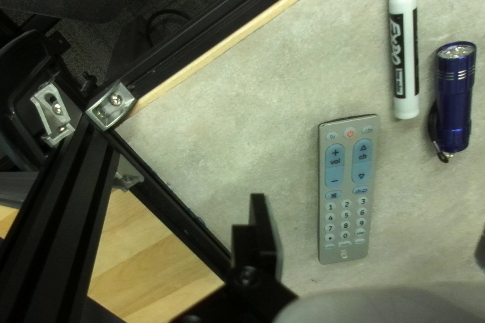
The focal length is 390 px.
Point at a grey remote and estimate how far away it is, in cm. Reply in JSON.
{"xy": [348, 135], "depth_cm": 30.7}
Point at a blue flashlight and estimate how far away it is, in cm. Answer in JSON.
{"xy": [449, 116], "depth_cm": 30.7}
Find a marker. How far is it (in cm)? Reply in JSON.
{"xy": [408, 21], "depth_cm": 26.0}
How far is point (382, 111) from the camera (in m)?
0.32
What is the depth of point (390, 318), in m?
0.07
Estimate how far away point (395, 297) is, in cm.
7.9
